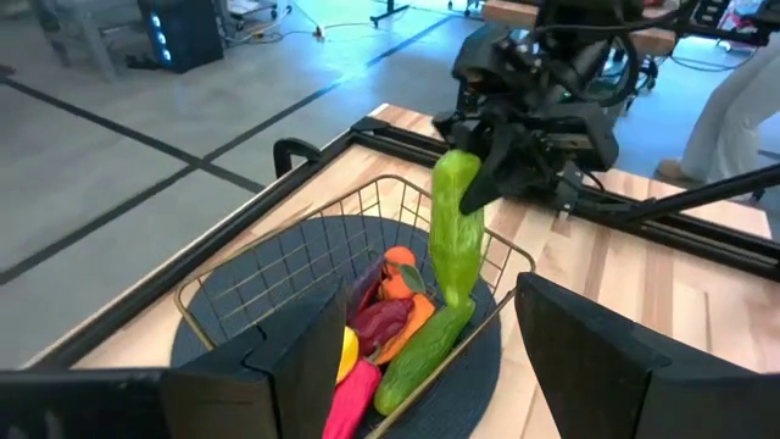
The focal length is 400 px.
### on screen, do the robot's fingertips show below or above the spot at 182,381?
above

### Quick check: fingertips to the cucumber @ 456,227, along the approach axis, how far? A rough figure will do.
215 millimetres

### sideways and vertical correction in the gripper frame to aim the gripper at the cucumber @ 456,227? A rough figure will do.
42 millimetres to the right, then 61 millimetres down

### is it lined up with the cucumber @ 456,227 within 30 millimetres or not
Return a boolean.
false

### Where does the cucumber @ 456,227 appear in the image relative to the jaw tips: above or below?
above

